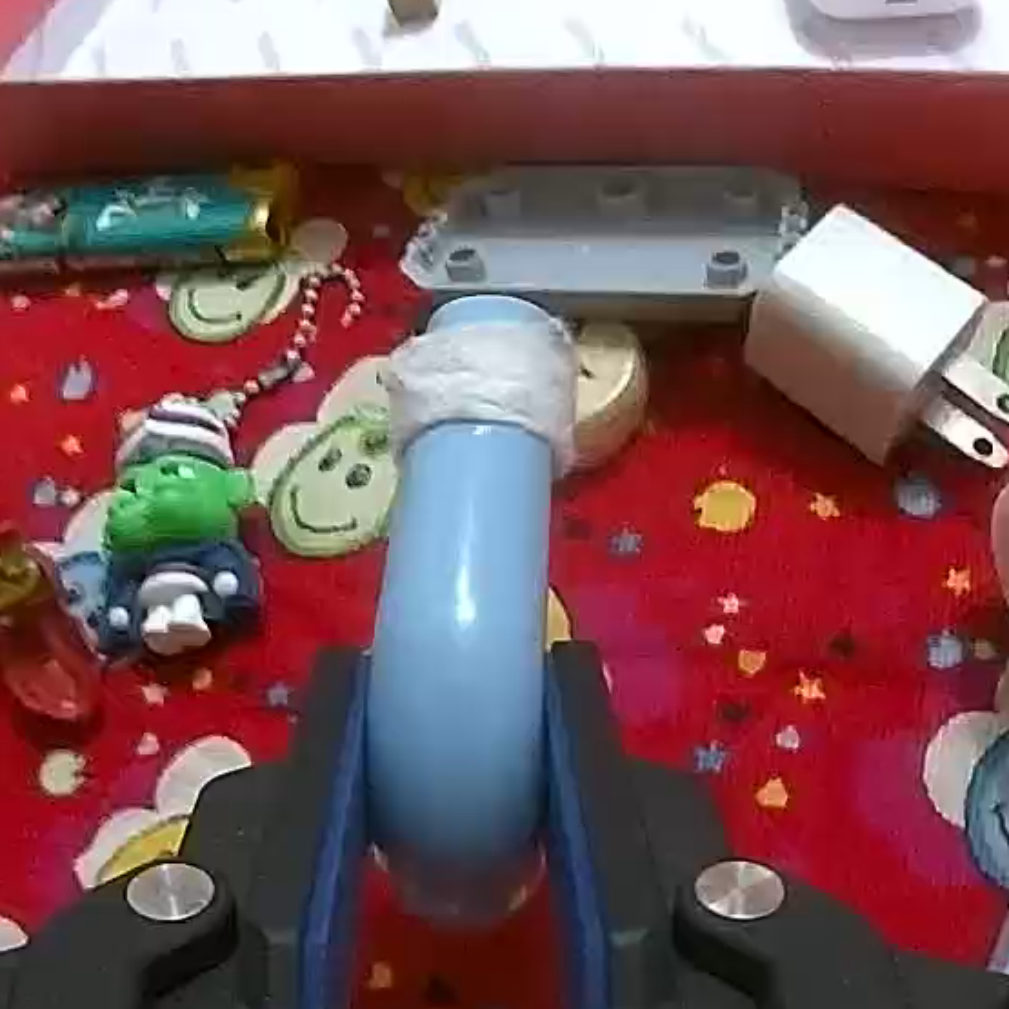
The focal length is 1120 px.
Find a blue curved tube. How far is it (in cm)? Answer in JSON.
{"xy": [457, 642], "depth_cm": 10.9}
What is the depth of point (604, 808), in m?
0.09
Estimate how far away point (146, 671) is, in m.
0.18
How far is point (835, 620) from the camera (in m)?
0.15
